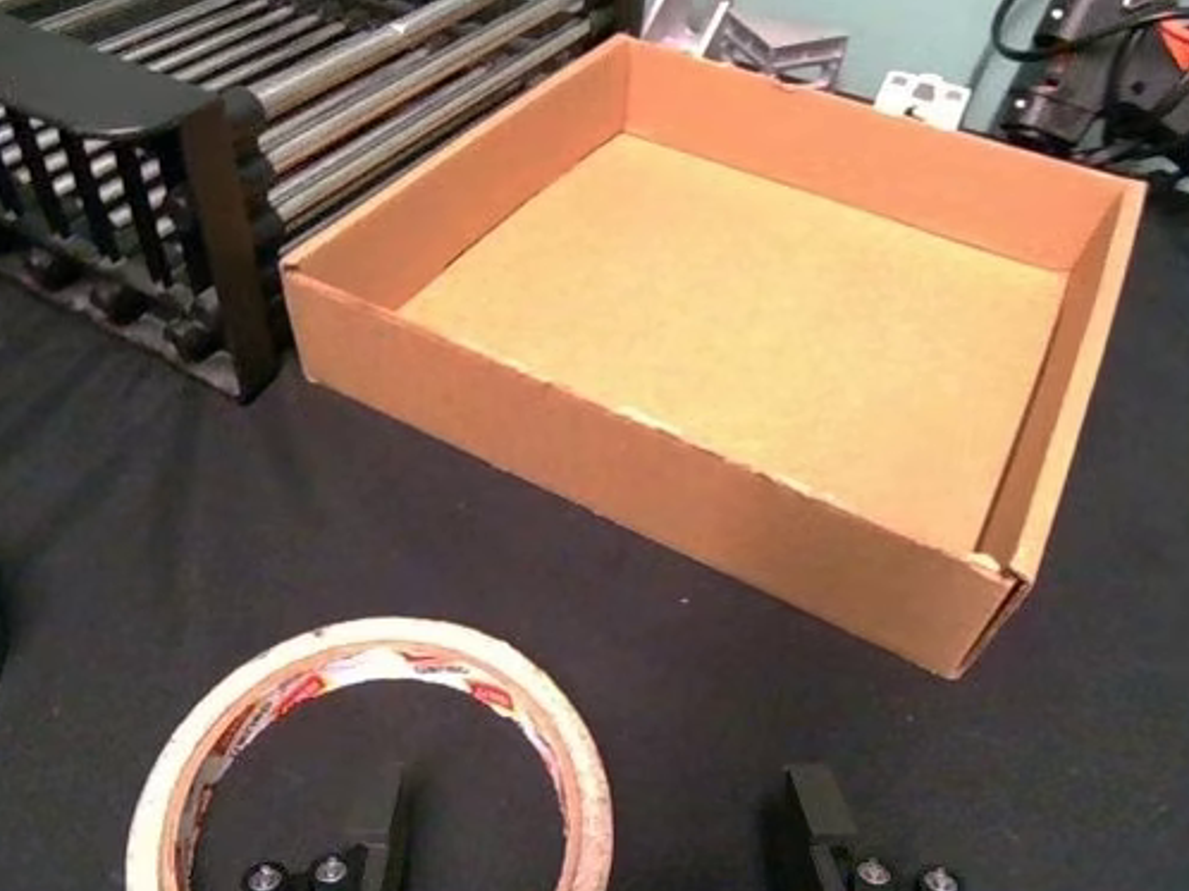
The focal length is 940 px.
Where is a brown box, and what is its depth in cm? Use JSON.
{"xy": [786, 328], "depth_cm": 31.0}
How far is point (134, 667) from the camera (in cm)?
21.3
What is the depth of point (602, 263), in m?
0.33
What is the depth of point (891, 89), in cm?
38.7
